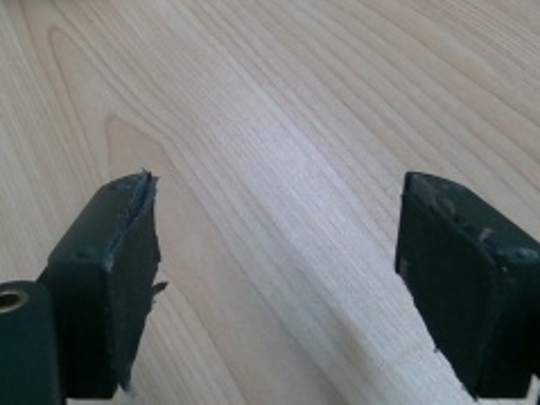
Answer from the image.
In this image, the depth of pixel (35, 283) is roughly 7 centimeters.
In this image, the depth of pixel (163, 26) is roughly 20 centimeters.
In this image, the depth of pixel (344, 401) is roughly 14 centimeters.
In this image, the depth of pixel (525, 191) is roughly 17 centimeters.
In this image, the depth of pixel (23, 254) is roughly 16 centimeters.
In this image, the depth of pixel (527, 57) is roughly 19 centimeters.
